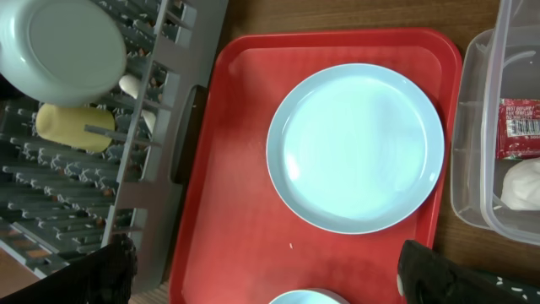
The width across the light-blue plate works out to 0.185m.
The red sachet and the light-blue plate differ in depth, and the closer of them is the red sachet.
The white tissue appears at a camera distance of 0.214m.
